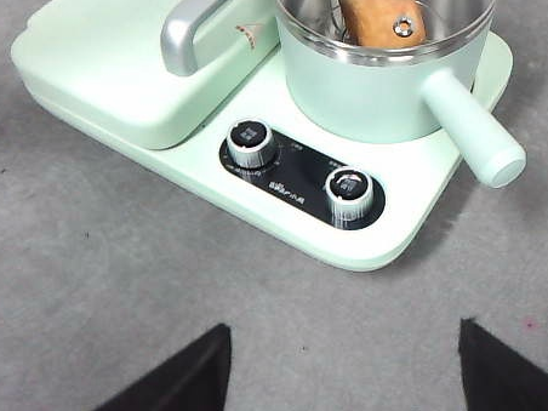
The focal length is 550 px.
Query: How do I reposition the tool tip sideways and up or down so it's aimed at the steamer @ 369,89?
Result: Right: 1.7 cm, up: 1.5 cm.
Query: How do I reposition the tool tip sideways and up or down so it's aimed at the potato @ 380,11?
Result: Right: 2.5 cm, up: 6.3 cm.
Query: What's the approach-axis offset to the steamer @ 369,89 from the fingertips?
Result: Around 26.6 cm.
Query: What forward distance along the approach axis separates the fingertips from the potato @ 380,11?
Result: Around 29.7 cm.
